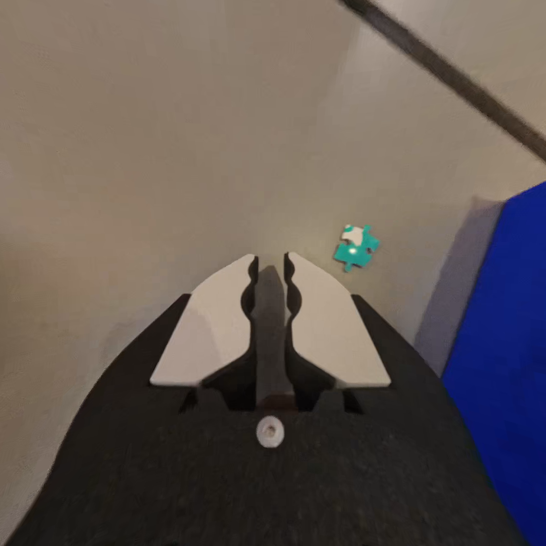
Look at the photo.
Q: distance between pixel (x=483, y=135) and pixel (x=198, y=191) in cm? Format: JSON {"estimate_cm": 24.9}
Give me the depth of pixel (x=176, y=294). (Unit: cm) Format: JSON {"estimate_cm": 15.5}
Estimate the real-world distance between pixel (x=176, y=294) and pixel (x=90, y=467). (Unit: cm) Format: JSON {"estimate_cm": 11.5}
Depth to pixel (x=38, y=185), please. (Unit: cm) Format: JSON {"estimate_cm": 15.2}
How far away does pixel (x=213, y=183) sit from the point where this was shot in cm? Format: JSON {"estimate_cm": 16.7}
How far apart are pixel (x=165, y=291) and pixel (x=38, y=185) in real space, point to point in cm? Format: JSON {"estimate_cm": 10.9}
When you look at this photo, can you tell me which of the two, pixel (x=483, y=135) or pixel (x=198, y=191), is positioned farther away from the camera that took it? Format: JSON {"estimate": "pixel (x=483, y=135)"}
